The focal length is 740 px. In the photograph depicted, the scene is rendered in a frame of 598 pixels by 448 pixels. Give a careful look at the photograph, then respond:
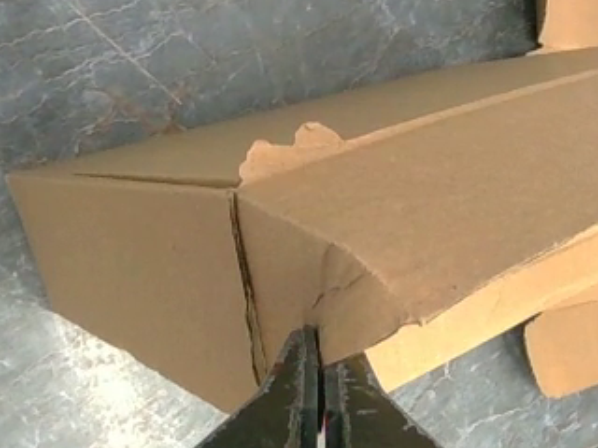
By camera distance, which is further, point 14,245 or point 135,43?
point 135,43

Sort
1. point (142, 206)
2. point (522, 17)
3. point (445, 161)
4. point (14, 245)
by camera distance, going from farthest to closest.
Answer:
point (522, 17) → point (14, 245) → point (142, 206) → point (445, 161)

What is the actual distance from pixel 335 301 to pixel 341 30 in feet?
0.954

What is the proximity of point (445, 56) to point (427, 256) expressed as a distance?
1.113 ft

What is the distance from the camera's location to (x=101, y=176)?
22.2cm

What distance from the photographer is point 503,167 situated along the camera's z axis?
0.161 metres

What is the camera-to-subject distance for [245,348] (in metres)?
0.171

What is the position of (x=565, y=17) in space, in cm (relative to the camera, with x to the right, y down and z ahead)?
(18.5, -14.3, 50.5)

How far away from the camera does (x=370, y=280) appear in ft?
0.407

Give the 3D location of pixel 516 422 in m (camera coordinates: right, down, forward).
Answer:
(0.150, 0.137, 0.491)

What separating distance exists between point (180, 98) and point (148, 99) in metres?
0.016

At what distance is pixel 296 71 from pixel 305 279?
10.17 inches

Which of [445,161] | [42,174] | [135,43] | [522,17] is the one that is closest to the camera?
[445,161]

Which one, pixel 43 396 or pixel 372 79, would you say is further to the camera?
pixel 372 79

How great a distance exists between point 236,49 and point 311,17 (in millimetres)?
50

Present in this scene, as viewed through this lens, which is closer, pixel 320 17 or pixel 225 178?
pixel 225 178

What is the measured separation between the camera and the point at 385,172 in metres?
0.160

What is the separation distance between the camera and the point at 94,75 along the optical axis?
325 millimetres

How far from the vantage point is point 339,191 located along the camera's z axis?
15.3 cm

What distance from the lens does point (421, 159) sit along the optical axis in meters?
0.165

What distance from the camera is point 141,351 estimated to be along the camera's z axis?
0.780 ft

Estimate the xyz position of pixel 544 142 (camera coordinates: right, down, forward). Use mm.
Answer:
(58, -19, 172)
